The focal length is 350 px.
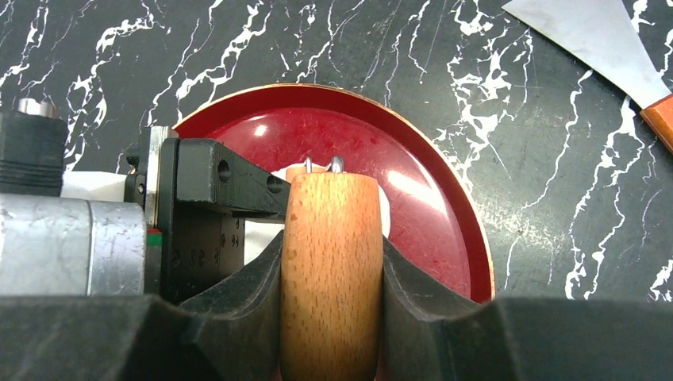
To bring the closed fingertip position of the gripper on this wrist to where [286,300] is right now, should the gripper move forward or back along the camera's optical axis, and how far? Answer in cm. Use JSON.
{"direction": "back", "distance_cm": 5.0}

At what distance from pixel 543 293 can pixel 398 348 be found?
0.215 m

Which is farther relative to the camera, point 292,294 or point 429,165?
point 429,165

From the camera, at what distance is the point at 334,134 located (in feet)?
0.924

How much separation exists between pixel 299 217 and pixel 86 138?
325mm

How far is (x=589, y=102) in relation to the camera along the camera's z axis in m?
0.256

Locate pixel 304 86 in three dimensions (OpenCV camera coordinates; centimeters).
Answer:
(-2.5, -8.2, 26.5)

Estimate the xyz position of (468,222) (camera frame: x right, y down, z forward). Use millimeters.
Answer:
(94, 20, 245)

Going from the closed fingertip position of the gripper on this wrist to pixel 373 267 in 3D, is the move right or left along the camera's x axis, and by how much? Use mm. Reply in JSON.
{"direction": "right", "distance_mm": 18}

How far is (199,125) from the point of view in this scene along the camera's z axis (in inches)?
11.31

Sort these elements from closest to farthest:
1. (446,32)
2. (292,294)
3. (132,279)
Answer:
(132,279) < (292,294) < (446,32)

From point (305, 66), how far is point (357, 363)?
26.0cm

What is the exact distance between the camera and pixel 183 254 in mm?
118

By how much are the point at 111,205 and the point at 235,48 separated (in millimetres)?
284

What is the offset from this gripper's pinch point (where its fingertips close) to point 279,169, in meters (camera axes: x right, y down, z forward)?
(-0.040, -0.038, 0.136)

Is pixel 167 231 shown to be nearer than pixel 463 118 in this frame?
Yes

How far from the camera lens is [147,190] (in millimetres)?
114

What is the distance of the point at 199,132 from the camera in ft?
0.959

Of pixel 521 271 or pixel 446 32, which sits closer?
pixel 521 271

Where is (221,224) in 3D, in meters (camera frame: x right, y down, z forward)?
(-0.052, 0.014, 0.154)

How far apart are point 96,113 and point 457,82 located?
0.332m

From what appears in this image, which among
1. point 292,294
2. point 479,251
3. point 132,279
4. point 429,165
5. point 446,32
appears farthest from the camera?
point 446,32

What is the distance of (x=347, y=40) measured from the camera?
0.967 feet

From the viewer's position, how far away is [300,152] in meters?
0.285

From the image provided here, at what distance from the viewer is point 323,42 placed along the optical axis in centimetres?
29.8

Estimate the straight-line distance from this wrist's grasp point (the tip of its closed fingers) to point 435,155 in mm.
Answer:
135

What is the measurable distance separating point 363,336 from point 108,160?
1.058 feet
